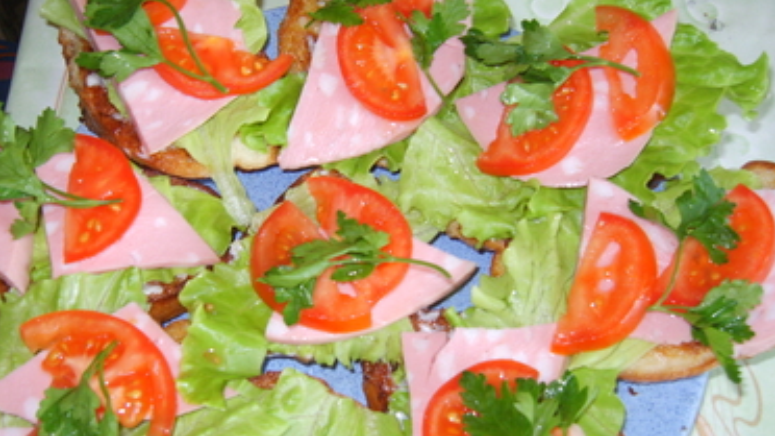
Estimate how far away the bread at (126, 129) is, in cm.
42.4
